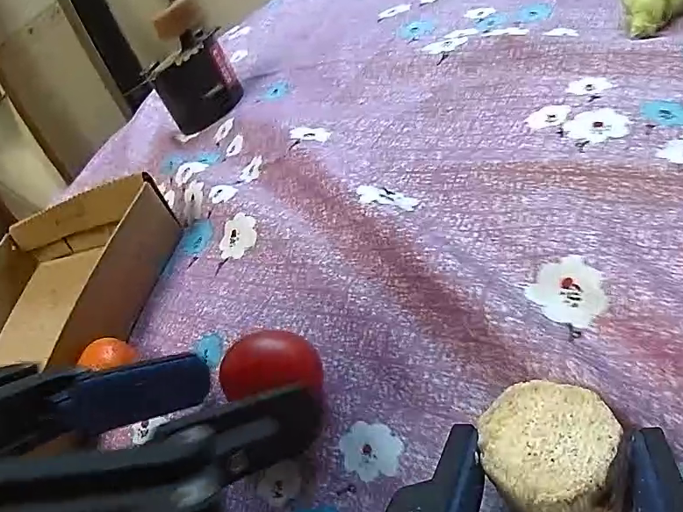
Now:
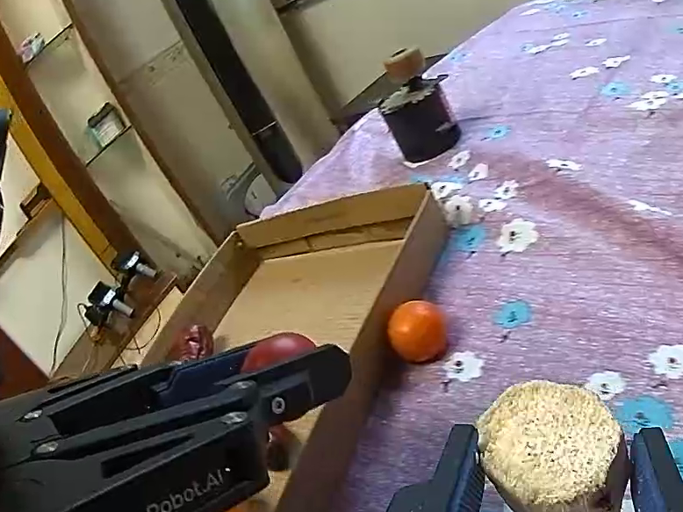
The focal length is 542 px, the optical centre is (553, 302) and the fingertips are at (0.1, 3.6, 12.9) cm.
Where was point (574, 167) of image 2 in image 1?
[322, 136]
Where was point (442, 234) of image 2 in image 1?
[168, 234]
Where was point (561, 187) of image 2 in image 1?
[294, 166]
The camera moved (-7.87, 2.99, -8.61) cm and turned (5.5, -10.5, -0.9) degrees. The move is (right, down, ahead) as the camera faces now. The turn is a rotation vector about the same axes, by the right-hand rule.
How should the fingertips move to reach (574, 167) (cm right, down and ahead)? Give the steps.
Same point in image 1: (322, 136)
Lens distortion: too large to triangulate
Estimated depth ≈ 34.4 cm
Right of the camera = (x - centre x) × depth / focal length = (574 - 553) × 34.4 / 542 = 1.3 cm
Down from the camera = (y - centre y) × depth / focal length = (167 - 302) × 34.4 / 542 = -8.6 cm
Offset = (right, down, depth) - fingertips = (1.3, -8.6, 34.4) - (0.1, 3.6, 12.9) = (1.2, -12.2, 21.5) cm
Would the fingertips close on that exact spot? no
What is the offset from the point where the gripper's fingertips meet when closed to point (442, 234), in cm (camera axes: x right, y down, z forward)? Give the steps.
Same point in image 1: (168, 234)
Lens distortion: too large to triangulate
Estimated depth ≈ 33.8 cm
Right of the camera ≈ -7.1 cm
Down from the camera ≈ -4.3 cm
Offset = (right, down, depth) - fingertips = (-7.1, -4.3, 33.8) - (0.1, 3.6, 12.9) = (-7.2, -7.9, 20.9) cm
Would the fingertips close on that exact spot? no
